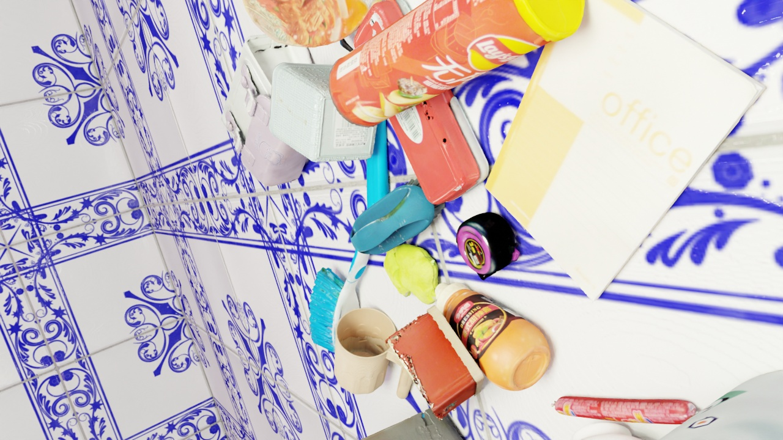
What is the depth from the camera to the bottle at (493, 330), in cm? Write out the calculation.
Edges: (454, 283), (529, 387)
Physical size parallel to the image plane ≈ 13.0 cm
Apparent size = √((529 - 454)² + (387 - 283)²) = 128 px
Focal length ≈ 560 px
Depth = focal length · physical size / apparent size = 560 · 13.0 / 128 = 56.9 cm
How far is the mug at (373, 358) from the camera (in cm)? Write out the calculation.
Edges: (368, 307), (368, 393)
Physical size parallel to the image plane ≈ 12.3 cm
Apparent size = 393 - 307 = 86 px
Depth = focal length · physical size / apparent size = 560 · 12.3 / 86 = 80.1 cm
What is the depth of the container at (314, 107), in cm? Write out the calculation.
Edges: (269, 127), (376, 127)
Physical size parallel to the image plane ≈ 12.1 cm
Apparent size = 376 - 269 = 107 px
Depth = focal length · physical size / apparent size = 560 · 12.1 / 107 = 63.3 cm
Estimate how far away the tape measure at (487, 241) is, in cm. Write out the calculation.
Edges: (472, 216), (503, 268)
Physical size parallel to the image plane ≈ 5.7 cm
Apparent size = √((503 - 472)² + (268 - 216)²) = 61 px
Depth = focal length · physical size / apparent size = 560 · 5.7 / 61 = 52.3 cm
